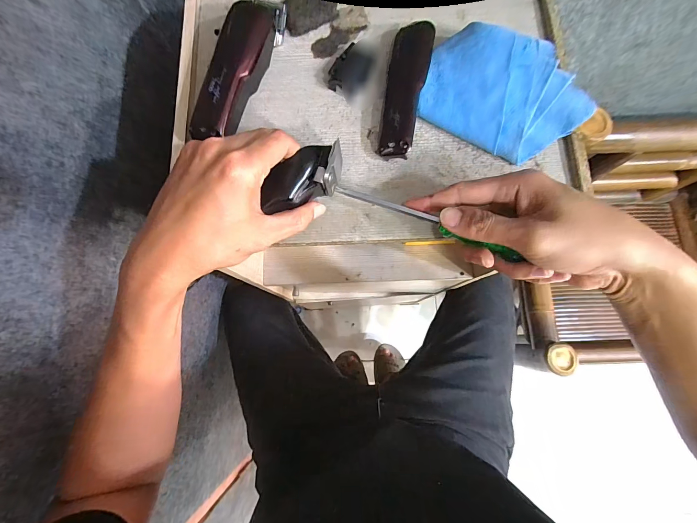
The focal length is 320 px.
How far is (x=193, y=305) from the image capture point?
0.622 metres

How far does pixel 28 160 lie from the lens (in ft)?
1.022

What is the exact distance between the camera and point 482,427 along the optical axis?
0.533 meters

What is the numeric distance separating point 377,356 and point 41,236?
2.951 feet

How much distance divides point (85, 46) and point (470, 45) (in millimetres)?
447

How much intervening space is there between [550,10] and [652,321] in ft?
1.049

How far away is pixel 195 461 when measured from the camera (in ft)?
1.973

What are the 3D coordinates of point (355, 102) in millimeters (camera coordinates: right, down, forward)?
(7, -163, 331)

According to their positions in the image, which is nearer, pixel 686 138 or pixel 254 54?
pixel 254 54

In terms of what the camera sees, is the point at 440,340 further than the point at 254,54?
Yes

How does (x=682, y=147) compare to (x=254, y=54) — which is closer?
(x=254, y=54)

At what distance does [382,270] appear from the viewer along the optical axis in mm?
574

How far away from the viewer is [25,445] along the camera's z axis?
29.9 cm

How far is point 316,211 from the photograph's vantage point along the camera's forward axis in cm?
28.8

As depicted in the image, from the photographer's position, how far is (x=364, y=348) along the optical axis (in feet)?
3.790

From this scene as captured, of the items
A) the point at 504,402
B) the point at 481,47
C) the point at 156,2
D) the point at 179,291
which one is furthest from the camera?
the point at 504,402

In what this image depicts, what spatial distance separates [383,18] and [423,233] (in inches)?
9.59

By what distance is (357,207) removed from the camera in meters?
0.314

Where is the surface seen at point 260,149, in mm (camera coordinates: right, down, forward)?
(-63, -80, 231)

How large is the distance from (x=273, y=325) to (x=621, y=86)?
2.523 feet

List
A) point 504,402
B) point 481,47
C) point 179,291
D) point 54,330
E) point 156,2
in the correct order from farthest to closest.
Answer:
point 504,402, point 156,2, point 54,330, point 481,47, point 179,291

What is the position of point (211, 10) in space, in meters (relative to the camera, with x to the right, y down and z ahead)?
(-0.151, -0.277, 0.356)

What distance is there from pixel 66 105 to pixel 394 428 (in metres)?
0.541
